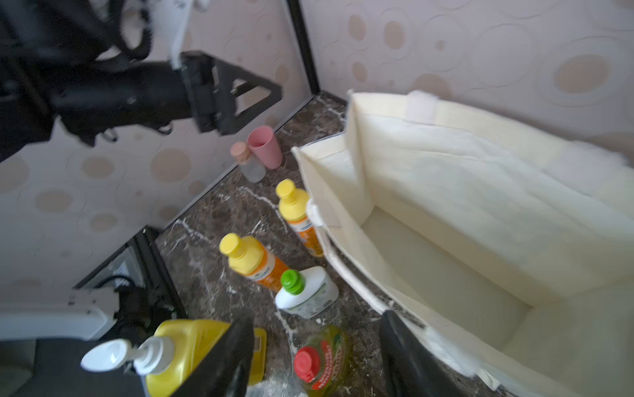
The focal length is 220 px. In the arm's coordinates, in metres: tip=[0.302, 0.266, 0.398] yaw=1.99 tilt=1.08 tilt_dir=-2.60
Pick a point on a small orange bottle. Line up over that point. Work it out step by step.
Small orange bottle: pixel (254, 262)
Going straight down, the gripper lands at: (364, 351)
Offset right in the image ≈ -0.136 m
Offset up in the image ≈ 0.097 m
Image right, in the arm's axes = (cos(yaw), sin(yaw)) = (cos(1.99), sin(1.99)) = (-0.407, 0.913)
Image up, in the arm's axes = (-sin(yaw), cos(yaw)) = (-0.913, -0.407)
Move = offset right · image right + offset up · image up = -0.136 · (-0.407, 0.913) + 0.097 · (-0.913, -0.407) = (-0.033, -0.164) m
Target = tip + move = (0.302, 0.266) + (-0.033, -0.164) = (0.269, 0.102) m
Distance to move = √((-0.033)² + (-0.164)²) = 0.167 m
Already lined up (within 0.02 m)? 0.167 ≥ 0.02, so no
